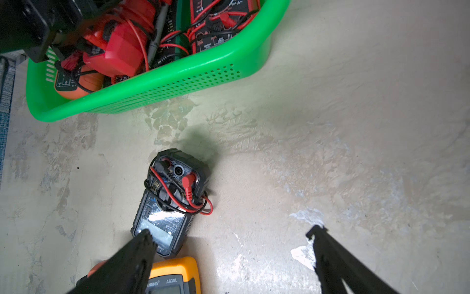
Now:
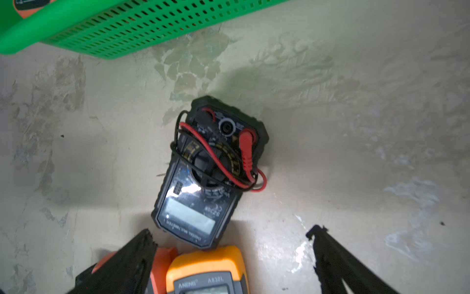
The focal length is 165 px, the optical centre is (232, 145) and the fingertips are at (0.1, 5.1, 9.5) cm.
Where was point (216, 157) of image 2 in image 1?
[170, 191]
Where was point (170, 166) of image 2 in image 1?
[143, 196]
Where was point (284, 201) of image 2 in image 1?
[227, 222]
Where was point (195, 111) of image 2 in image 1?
[159, 160]
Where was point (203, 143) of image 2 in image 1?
[161, 182]
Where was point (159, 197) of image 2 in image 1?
[136, 218]
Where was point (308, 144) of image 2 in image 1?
[242, 180]
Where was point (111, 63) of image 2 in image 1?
[116, 115]
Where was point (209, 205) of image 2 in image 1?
[168, 224]
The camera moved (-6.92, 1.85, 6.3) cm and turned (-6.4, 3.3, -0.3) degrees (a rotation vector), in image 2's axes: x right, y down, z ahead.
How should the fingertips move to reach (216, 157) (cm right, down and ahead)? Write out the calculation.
Same point in image 1: (170, 191)
Lens distortion: small
Corrected for the turn = (170, 191) rotated by (6.4, -3.3, 0.3) degrees = (160, 172)
Parallax in x = 160 - 216 = -56 px
Pixels from centre = 160 - 232 = -72 px
Depth = (focal length * move right - pixels from centre * move ahead) / parallax = (165 * (-6.92) - (-72) * 6.3) / (-56) = (-1141.8 - (-453.6)) / (-56) = -688.2 / (-56) = 12.3 cm
Right of the camera = (x - centre x) * depth / focal length = (216 - 232) * 12.3 / 165 = -1.2 cm
Down from the camera = (y - centre y) * depth / focal length = (157 - 145) * 12.3 / 165 = 0.9 cm
From the fingertips = (right, down, depth) - fingertips = (-1.2, 0.9, 12.3) - (0.1, 5.1, 9.5) = (-1.3, -4.2, 2.8) cm
Between the fingers? no
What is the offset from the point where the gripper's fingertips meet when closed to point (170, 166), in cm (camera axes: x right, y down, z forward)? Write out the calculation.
Same point in image 1: (143, 196)
Lens distortion: small
Corrected for the turn = (143, 196) rotated by (6.4, -3.3, 0.3) degrees = (133, 177)
Parallax in x = 133 - 170 = -37 px
Pixels from centre = 133 - 232 = -99 px
Depth = (focal length * move right - pixels from centre * move ahead) / parallax = (165 * (-6.92) - (-99) * 6.3) / (-37) = (-1141.8 - (-623.7)) / (-37) = -518.1 / (-37) = 14.0 cm
Right of the camera ~ -5.2 cm
Down from the camera ~ 1.6 cm
From the fingertips = (right, down, depth) - fingertips = (-5.2, 1.6, 14.0) - (0.1, 5.1, 9.5) = (-5.3, -3.5, 4.5) cm
Between the fingers? no
